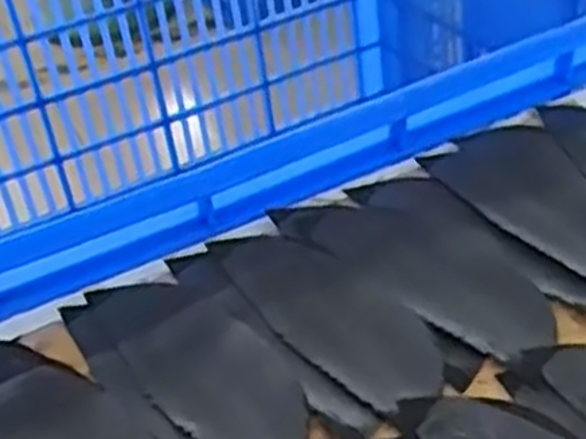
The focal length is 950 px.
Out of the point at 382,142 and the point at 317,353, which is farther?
the point at 382,142

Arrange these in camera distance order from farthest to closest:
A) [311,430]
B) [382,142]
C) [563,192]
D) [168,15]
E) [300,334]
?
[168,15] → [382,142] → [563,192] → [300,334] → [311,430]

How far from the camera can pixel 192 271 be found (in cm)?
43.3

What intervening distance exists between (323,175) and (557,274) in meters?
0.144

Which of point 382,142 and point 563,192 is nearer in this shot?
point 563,192

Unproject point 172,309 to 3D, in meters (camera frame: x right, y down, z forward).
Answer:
(-0.052, 0.039, 0.413)

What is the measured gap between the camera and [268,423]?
0.350 metres

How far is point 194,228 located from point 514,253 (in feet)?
0.513

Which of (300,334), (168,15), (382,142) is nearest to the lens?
(300,334)

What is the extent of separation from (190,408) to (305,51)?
682mm

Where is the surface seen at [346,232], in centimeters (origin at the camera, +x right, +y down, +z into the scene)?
(2.4, 0.6, 43.7)

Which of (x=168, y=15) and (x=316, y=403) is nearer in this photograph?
(x=316, y=403)

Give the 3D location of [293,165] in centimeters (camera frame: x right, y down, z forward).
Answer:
(0.0, -2.7, 47.8)

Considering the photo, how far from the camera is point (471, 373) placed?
362 millimetres

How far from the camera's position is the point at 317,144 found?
0.485 metres

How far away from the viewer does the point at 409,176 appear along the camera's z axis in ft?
1.578

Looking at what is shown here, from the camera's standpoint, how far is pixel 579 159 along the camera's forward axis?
1.503ft

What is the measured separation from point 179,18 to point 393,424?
2.081 ft

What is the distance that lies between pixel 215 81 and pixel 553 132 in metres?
0.523

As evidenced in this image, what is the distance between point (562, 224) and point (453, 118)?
0.400ft

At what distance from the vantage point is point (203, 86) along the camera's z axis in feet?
3.145

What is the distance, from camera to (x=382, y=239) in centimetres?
42.3

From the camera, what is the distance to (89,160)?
3.023 feet
